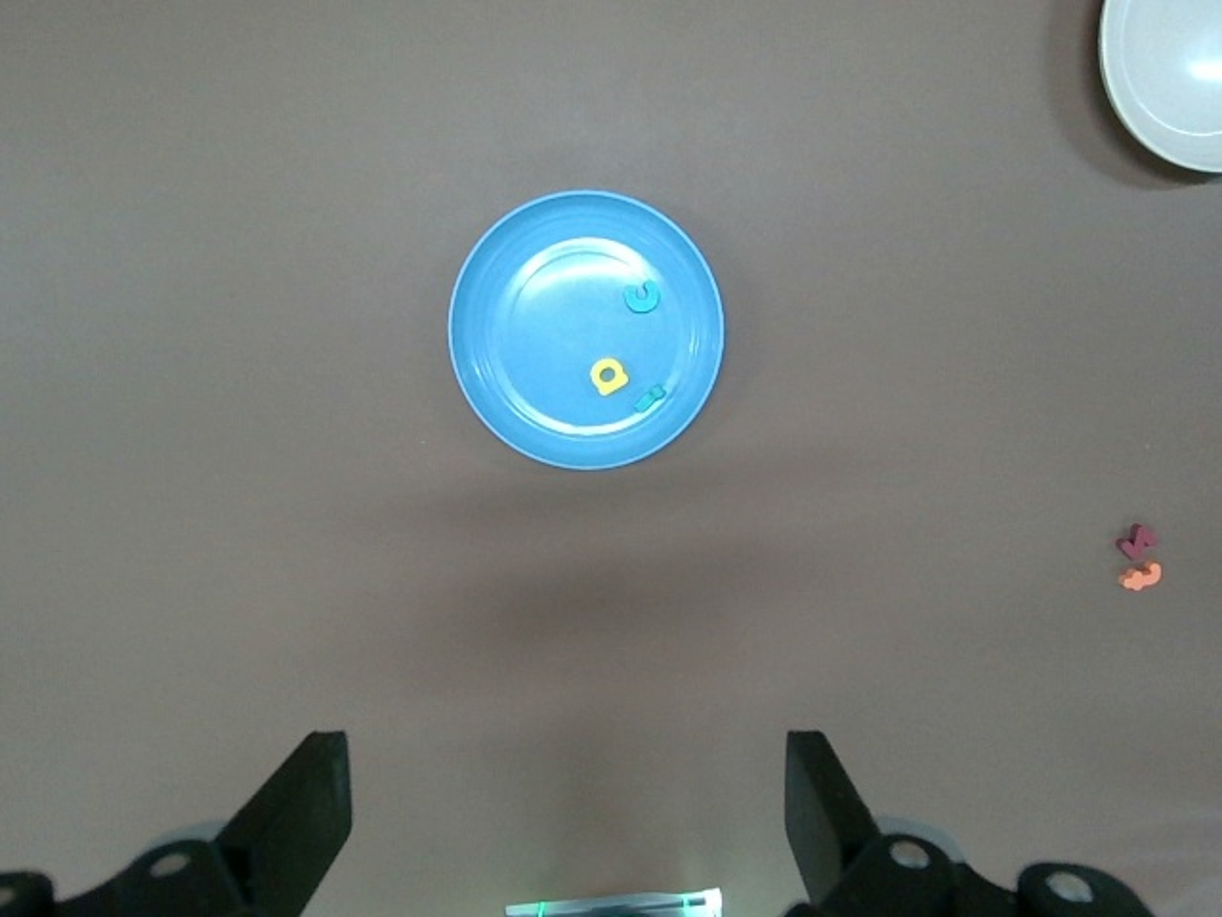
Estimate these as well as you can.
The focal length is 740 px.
Question: What's the depth of the blue plate in this frame in millimetres? A rough figure will do.
Answer: 547

Question: The blue plate — how wide is it in reality in millimetres? A rough figure will do.
Answer: 197

